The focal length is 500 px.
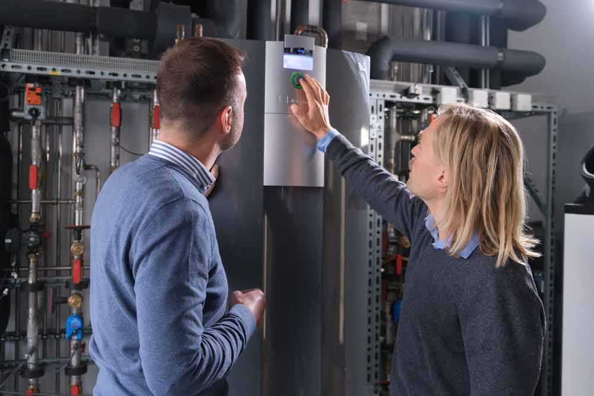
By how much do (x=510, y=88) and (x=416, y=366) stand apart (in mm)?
2474

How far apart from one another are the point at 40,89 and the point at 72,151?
43cm

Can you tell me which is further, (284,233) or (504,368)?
(284,233)

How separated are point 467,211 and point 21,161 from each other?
2121mm

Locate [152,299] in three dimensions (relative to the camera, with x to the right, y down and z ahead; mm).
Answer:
(-233, 165, 809)

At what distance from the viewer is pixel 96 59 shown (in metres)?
1.92

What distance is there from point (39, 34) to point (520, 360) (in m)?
2.45

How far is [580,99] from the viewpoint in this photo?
2.75 metres

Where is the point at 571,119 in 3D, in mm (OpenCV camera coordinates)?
(1520, -437, 2764)

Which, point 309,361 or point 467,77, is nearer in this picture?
point 309,361

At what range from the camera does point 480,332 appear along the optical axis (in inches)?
38.0

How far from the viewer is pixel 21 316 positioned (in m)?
2.37

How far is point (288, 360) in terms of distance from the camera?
57.2 inches

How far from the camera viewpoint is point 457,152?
106cm

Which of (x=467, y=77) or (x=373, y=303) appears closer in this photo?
(x=373, y=303)

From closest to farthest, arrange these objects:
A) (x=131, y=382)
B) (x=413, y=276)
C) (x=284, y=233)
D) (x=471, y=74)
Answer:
(x=131, y=382) < (x=413, y=276) < (x=284, y=233) < (x=471, y=74)

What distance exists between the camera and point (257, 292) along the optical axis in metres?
1.16

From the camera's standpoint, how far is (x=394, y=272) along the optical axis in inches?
105

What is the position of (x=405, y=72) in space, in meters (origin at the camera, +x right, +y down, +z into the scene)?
(0.64, -0.74, 2.97)

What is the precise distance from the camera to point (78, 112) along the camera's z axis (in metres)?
2.23

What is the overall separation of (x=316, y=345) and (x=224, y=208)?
0.49 m

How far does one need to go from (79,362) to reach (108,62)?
4.35 ft

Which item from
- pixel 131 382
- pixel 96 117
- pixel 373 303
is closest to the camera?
pixel 131 382
